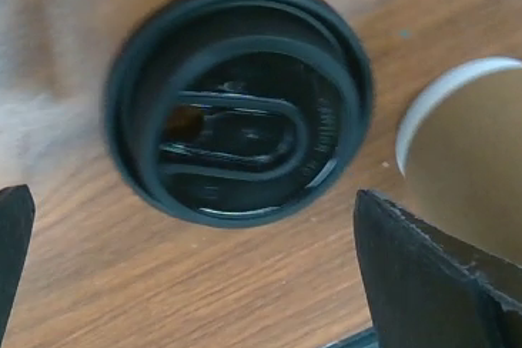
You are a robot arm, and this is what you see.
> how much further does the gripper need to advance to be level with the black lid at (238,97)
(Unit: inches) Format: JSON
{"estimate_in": 1.2}
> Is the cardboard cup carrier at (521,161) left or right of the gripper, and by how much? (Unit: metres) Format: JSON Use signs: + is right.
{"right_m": 0.089}
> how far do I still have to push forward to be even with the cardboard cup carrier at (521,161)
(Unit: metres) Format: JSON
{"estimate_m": 0.007}
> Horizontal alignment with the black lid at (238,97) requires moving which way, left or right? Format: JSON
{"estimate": "right"}
